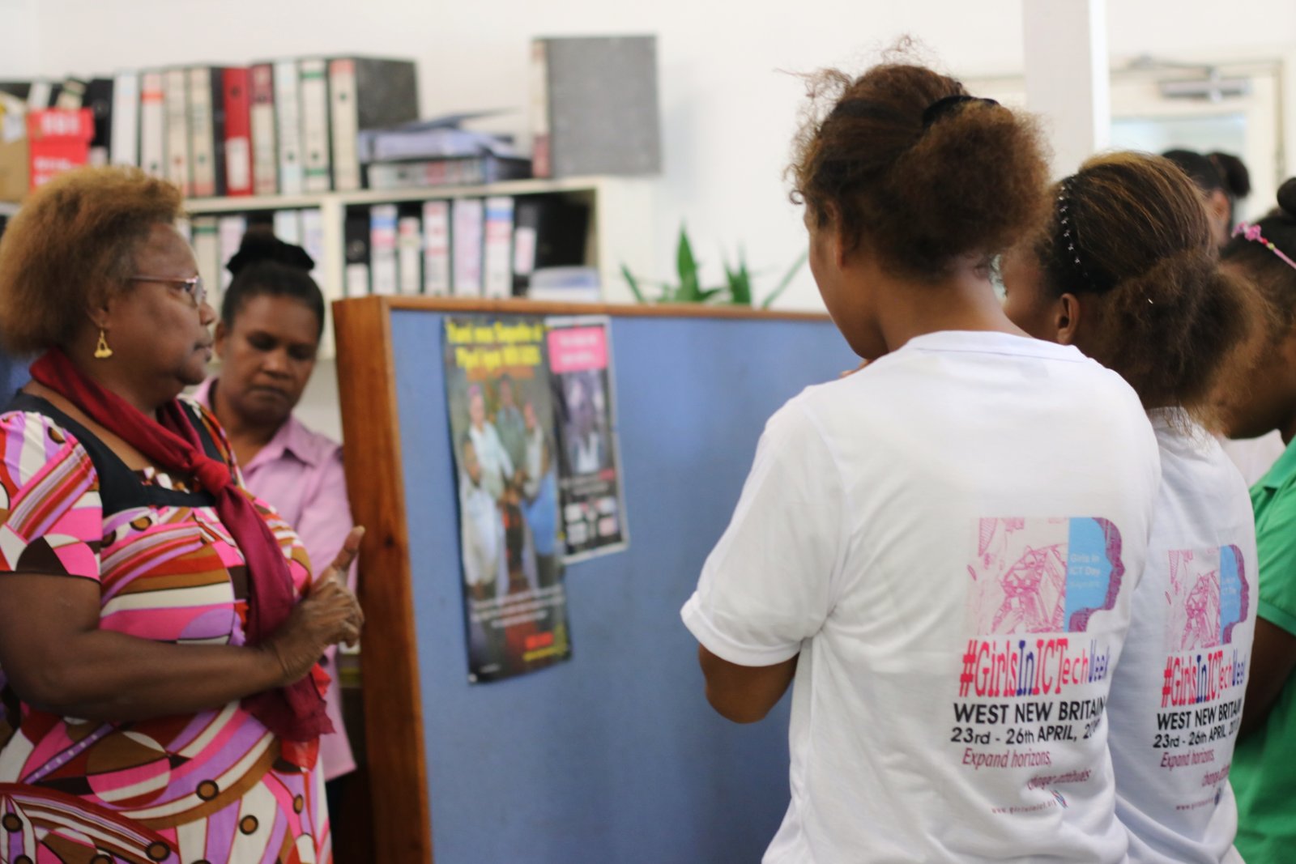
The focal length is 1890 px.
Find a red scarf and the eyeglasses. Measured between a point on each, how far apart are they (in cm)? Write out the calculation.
Red scarf: at (233, 516), depth ~ 236.5 cm
Eyeglasses: at (183, 284), depth ~ 239.4 cm
Gap in the image plane ~ 30.1 cm
Depth gap = 239.4 - 236.5 = 2.9 cm
Straight-line distance = sqrt(gap in the image plane**2 + depth gap**2) = sqrt(30.1**2 + 2.9**2) = 30.2 cm
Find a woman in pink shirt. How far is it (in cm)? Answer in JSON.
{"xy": [269, 421], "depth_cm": 306.8}
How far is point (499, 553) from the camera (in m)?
2.512
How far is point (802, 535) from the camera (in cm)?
185.2
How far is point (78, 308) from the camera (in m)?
2.320
